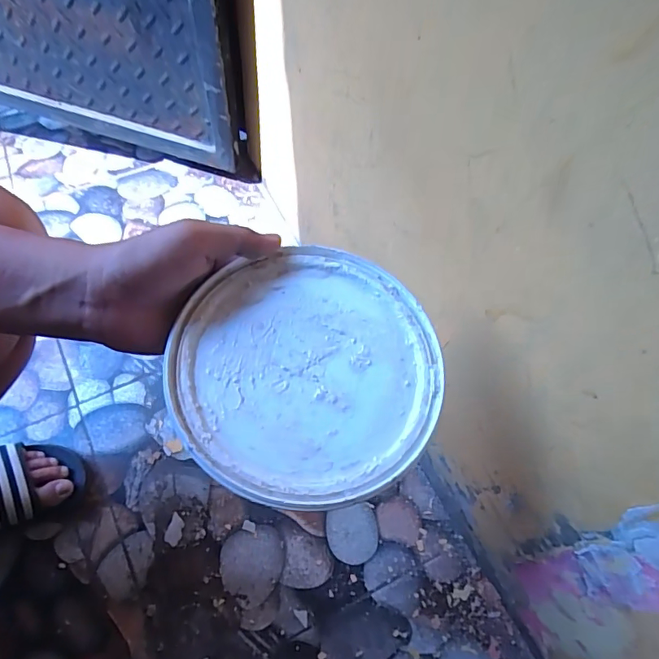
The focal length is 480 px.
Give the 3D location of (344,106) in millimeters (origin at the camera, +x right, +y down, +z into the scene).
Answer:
(14, -227, 525)

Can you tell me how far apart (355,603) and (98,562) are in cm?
32.3

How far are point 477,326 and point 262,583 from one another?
0.405 meters

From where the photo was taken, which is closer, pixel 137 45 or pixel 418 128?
pixel 418 128

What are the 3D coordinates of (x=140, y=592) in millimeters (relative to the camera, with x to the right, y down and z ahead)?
(-231, 322, 547)

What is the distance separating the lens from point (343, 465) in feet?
0.960

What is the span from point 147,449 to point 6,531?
7.69 inches

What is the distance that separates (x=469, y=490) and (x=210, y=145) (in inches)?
28.07

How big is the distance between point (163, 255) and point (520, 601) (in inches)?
20.84

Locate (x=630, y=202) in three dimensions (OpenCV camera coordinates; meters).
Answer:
(0.154, -0.064, 0.264)

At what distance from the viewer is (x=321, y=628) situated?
0.541 metres

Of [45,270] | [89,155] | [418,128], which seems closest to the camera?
[45,270]

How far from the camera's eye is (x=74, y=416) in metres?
0.663

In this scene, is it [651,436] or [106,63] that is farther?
[106,63]

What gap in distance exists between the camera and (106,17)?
0.757m

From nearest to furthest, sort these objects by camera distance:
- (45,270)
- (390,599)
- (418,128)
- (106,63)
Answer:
(45,270) < (418,128) < (390,599) < (106,63)

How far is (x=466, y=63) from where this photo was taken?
1.138ft

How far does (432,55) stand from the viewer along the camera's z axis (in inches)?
14.79

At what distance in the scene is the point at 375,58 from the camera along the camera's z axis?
0.451 metres

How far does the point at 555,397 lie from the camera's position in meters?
0.358

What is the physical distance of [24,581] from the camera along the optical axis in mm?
545

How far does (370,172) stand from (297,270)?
225mm

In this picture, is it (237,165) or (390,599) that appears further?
(237,165)
